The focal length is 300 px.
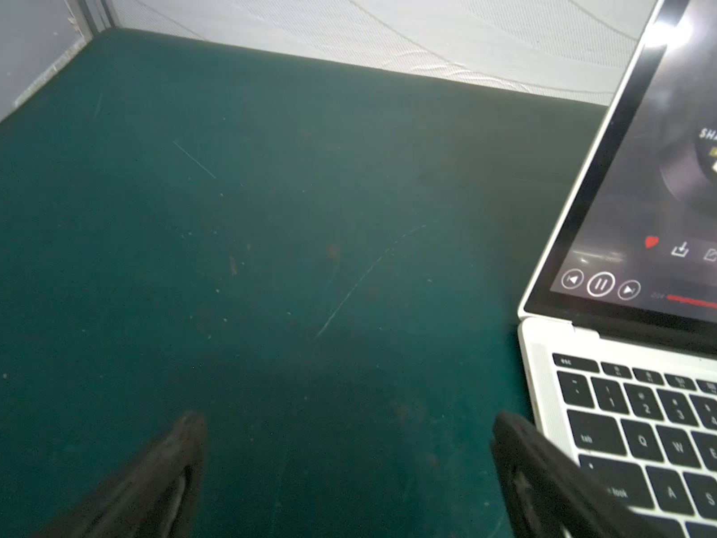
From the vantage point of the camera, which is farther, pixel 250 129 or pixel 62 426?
pixel 250 129

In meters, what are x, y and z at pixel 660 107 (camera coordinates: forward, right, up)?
(0.138, 0.136, 0.068)

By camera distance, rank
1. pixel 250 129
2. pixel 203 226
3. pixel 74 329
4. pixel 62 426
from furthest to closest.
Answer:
pixel 250 129 > pixel 203 226 > pixel 74 329 > pixel 62 426

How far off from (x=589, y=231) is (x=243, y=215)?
206 millimetres

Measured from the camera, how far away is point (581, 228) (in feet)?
0.528

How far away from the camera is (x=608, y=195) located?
0.154 meters

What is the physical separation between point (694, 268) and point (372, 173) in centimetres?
20.3

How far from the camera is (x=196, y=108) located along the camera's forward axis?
26.2 centimetres

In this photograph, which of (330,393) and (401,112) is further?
(401,112)

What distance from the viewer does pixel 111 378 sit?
0.453 ft

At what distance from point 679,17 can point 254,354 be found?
23.1 cm

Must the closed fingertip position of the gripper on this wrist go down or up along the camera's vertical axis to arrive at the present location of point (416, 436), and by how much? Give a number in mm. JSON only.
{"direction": "down", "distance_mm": 25}

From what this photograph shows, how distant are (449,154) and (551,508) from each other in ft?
0.842

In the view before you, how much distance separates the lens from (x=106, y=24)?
33.1cm

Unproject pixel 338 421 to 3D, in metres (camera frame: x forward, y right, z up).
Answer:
(0.143, -0.010, -0.067)

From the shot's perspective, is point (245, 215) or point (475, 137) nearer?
point (245, 215)

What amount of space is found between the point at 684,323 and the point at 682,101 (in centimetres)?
12.0

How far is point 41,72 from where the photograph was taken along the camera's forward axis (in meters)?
0.285

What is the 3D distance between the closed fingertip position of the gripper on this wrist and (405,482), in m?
0.059

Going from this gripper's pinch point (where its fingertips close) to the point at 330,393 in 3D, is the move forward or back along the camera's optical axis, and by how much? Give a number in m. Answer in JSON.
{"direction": "forward", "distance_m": 0.053}

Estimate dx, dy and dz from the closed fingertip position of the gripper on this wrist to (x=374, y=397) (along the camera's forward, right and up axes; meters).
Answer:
(0.055, 0.010, -0.012)

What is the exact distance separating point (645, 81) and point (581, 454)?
0.525ft

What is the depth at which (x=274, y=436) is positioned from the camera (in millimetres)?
136

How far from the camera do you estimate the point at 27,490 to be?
0.114m

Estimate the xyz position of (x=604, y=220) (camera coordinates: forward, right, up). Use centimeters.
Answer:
(15.9, 12.7, 2.4)

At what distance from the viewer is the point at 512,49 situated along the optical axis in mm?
347

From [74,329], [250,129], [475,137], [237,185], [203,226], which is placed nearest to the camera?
[74,329]
